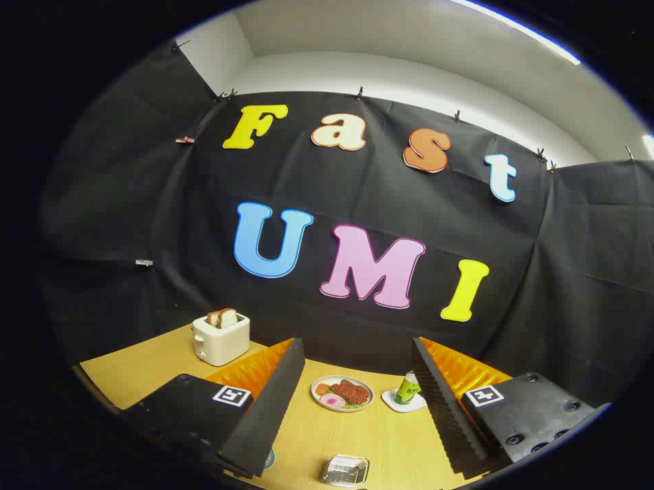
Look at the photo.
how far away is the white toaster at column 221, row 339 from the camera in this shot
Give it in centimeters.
That's 61.6 centimeters.
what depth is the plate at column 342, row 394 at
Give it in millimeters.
I'd say 546 millimeters.
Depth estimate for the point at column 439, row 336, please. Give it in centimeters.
It's about 78.5 centimeters away.
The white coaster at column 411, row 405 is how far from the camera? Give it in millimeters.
It's roughly 486 millimeters from the lens.
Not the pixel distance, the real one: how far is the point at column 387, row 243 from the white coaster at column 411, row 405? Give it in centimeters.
About 68.2 centimeters.
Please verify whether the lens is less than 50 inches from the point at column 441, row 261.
Yep
